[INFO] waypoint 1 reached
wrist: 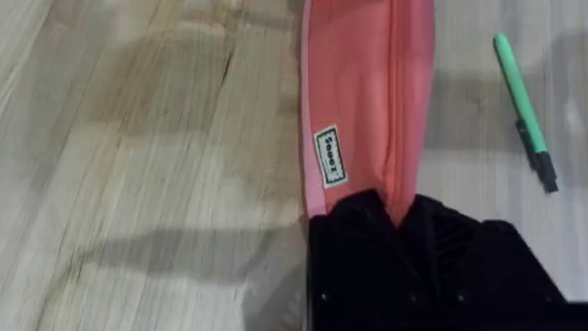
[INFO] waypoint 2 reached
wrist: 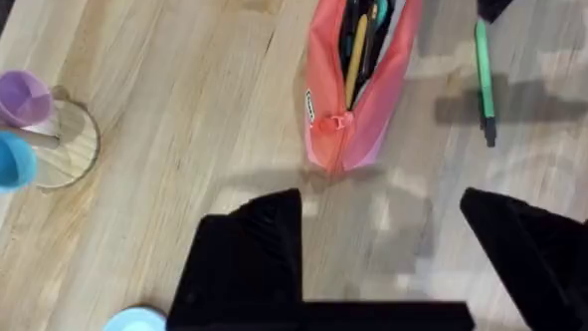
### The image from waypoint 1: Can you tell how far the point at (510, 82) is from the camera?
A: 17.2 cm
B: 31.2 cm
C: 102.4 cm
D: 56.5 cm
B: 31.2 cm

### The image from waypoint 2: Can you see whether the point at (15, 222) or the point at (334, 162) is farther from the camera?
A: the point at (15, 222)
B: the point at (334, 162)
A: the point at (15, 222)

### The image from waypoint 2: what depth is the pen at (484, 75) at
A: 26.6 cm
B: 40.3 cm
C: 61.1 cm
B: 40.3 cm

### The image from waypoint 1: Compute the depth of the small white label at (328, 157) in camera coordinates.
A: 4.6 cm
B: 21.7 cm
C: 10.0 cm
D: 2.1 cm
B: 21.7 cm

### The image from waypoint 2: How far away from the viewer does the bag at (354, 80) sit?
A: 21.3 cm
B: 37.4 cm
B: 37.4 cm

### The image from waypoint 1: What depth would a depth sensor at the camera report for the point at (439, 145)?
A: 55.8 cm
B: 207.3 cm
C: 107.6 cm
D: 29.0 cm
D: 29.0 cm

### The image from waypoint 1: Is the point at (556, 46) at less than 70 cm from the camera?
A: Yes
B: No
A: Yes

